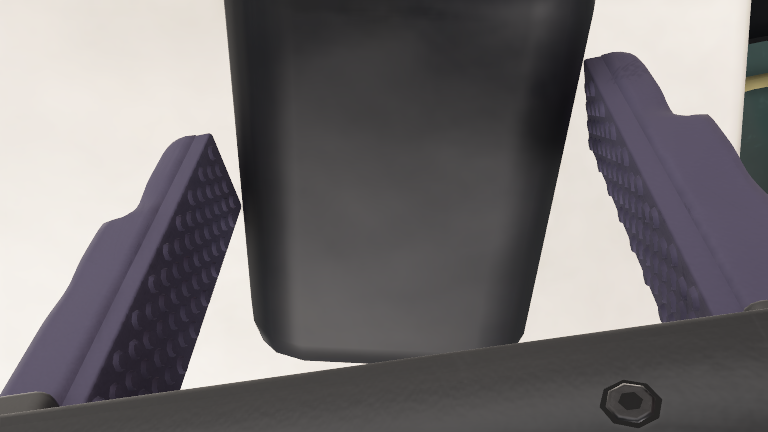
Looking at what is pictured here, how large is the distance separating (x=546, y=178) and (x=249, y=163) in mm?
60

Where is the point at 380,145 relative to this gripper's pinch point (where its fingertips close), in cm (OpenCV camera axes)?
(-0.4, 0.3, -1.6)

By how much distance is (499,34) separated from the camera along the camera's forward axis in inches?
4.81

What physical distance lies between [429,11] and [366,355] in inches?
3.36

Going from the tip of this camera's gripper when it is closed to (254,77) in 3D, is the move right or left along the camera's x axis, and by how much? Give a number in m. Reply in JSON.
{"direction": "left", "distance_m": 0.027}

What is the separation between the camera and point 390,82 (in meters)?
0.13

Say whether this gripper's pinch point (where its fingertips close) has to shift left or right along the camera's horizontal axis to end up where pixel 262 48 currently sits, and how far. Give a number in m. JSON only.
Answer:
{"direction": "left", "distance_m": 0.025}

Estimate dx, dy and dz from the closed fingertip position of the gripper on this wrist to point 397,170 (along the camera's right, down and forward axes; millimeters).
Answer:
(-1, 8, -13)

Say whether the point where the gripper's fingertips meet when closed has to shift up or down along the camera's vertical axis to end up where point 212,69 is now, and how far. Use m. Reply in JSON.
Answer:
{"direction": "up", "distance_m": 0.050}

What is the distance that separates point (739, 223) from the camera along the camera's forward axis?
9.0 centimetres

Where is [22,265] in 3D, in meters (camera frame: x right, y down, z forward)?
(-0.201, 0.027, 0.394)

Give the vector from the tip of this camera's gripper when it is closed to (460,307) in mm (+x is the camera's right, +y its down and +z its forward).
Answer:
(14, 37, 8)

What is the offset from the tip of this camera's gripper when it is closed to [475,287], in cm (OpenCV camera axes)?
(1.7, 3.2, 0.4)

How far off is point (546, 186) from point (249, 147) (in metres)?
0.06

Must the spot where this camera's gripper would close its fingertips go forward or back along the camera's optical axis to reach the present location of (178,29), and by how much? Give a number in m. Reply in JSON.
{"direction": "forward", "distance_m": 0.160}

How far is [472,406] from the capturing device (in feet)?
0.20

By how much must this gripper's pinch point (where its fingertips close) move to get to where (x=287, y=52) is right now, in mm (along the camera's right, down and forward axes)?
(-20, -12, -26)

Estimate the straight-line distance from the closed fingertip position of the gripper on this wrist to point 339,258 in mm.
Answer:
29

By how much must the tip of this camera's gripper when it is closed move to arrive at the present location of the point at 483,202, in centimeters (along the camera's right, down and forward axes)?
(1.7, 1.4, -0.9)

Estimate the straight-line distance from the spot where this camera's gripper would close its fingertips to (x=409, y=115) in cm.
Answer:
2.0
